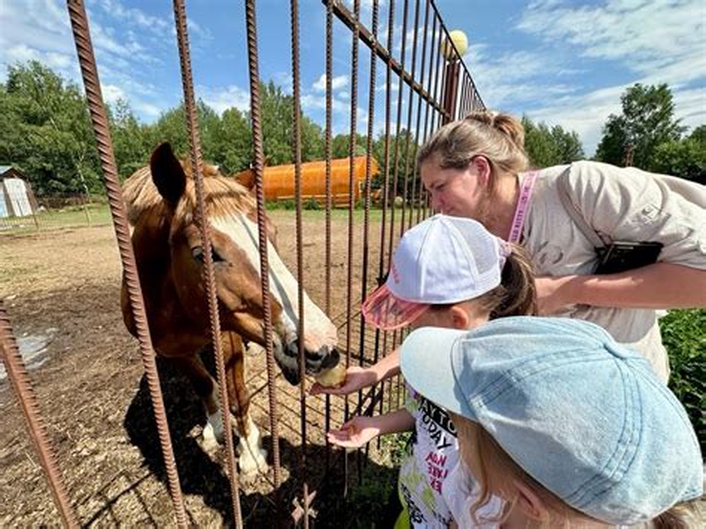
Which is farther from the spot the photo was taken from, the spot at 587,294 or the brown horse at pixel 233,289?
=> The brown horse at pixel 233,289.
Distance of the spot at 224,249 from camera < 0.8m? Return a boolean.
=> False
For this image, determine the depth of the spot at 626,423.
=> ~0.76m.
Find the distance between the spot at 656,297 and the camera.
=> ~1.28m.
If you measured straight from the brown horse at pixel 233,289 to the spot at 224,249 with a ruler, what would you get?
=> ~0.15m.
Can you measure the spot at 656,297 to the spot at 587,294?
=> ~0.18m.
